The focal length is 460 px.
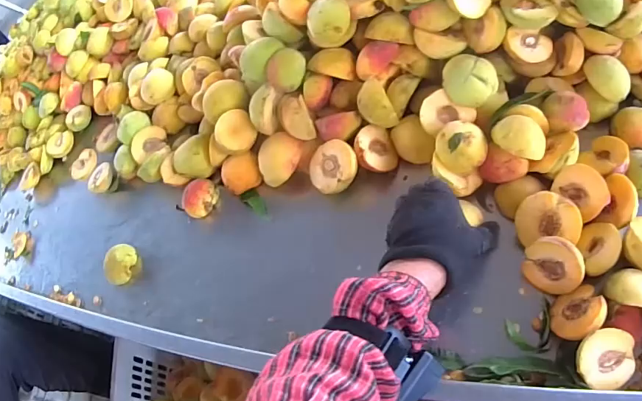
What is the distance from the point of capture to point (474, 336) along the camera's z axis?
1.416 feet

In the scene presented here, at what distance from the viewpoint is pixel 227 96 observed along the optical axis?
61.4 cm

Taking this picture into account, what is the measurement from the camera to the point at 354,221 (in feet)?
1.83

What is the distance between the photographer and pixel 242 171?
614 mm

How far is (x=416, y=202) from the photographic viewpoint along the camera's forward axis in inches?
17.62

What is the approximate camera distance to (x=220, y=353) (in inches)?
18.11

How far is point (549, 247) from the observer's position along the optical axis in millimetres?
400

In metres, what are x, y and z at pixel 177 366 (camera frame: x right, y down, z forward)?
(-0.311, 0.315, 0.855)

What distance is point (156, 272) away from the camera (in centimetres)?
62.6

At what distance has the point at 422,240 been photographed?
1.312ft
